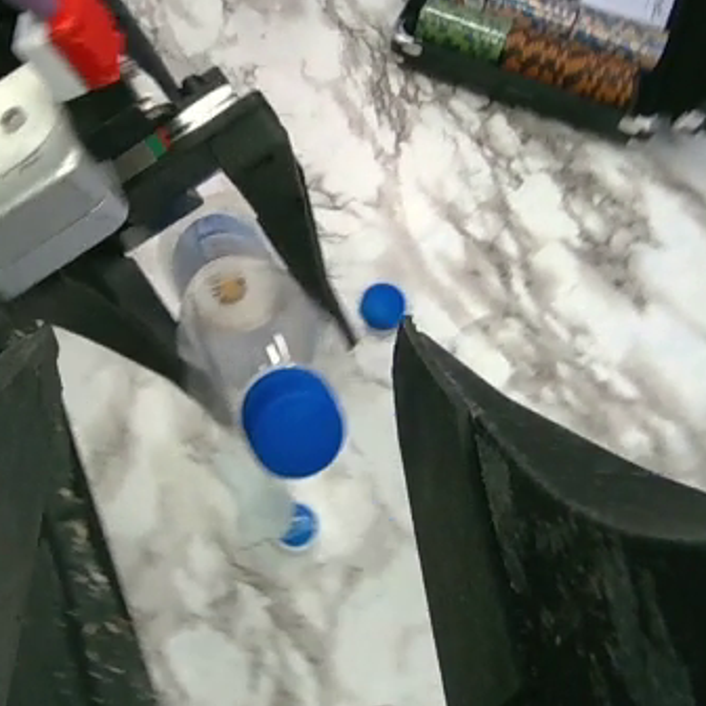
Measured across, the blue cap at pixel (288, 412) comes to 3 centimeters.
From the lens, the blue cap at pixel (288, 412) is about 24 centimeters away.
